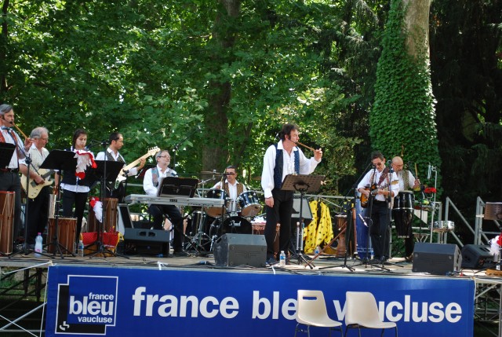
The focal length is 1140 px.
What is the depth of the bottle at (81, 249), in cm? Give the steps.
Edges: (81, 240), (80, 256)
Actual span ≈ 21.3 cm
Apparent span = √((81 - 80)² + (256 - 240)²) = 16 px
Depth = focal length · actual span / apparent span = 1140 · 21.3 / 16 = 1517.6 cm
